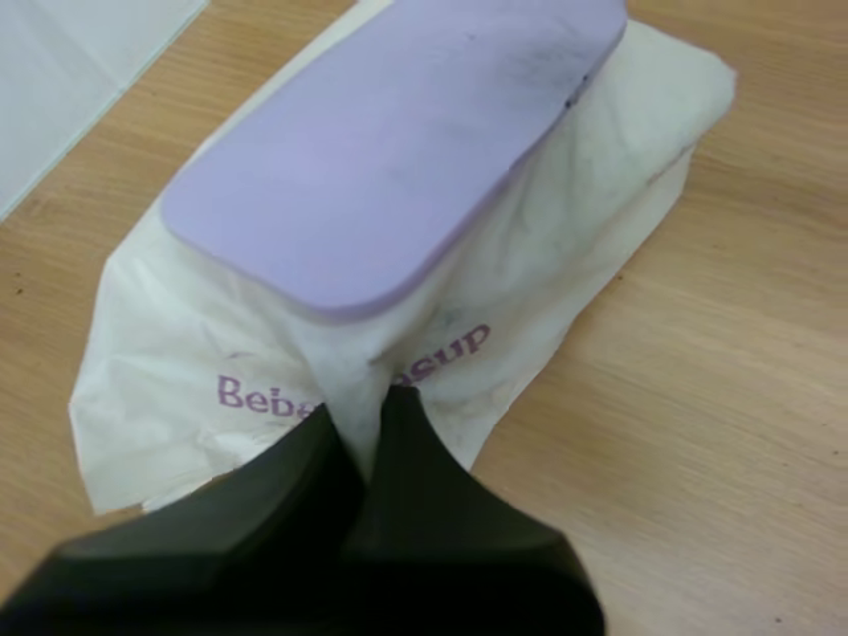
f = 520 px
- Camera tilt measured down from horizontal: 65 deg
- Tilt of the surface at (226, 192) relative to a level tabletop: 10 deg
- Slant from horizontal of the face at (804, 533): 0 deg
